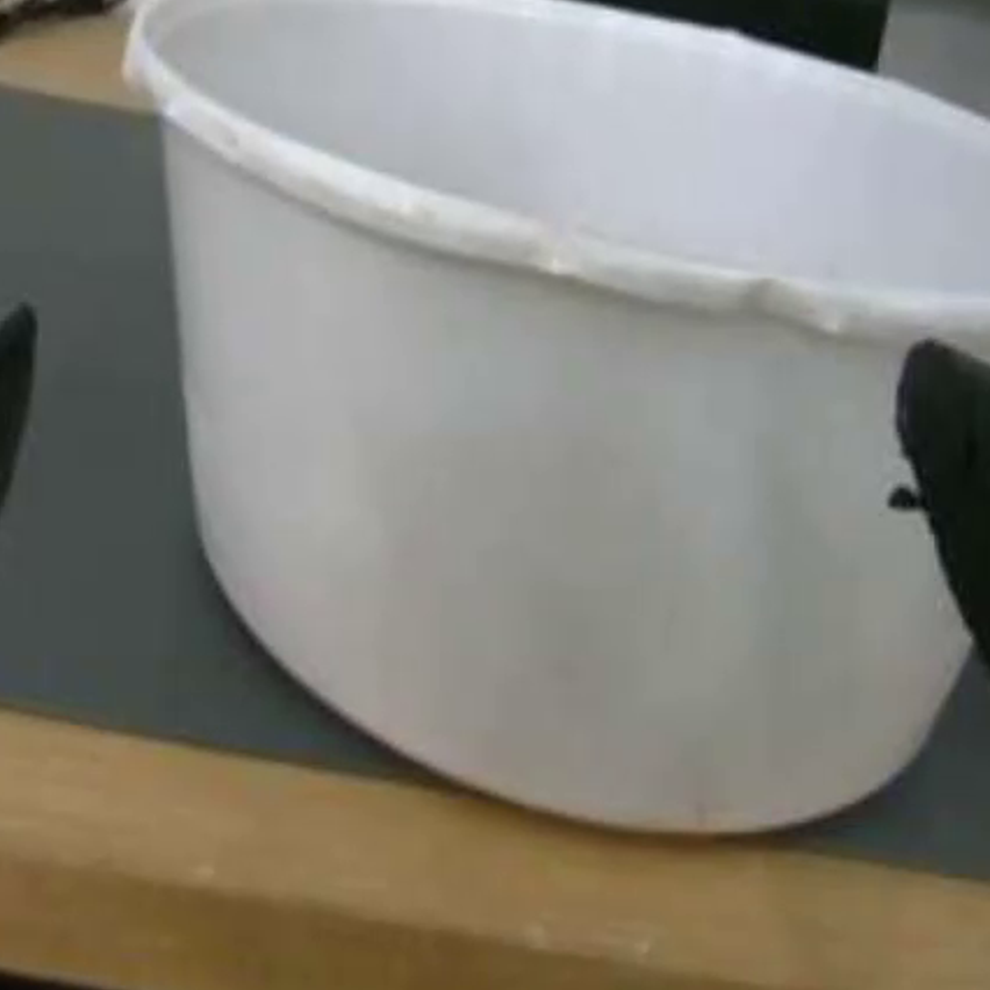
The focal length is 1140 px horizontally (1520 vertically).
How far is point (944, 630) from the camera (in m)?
0.220
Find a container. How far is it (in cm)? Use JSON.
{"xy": [558, 287], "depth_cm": 17.9}
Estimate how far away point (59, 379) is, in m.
0.345
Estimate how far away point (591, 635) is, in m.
0.208
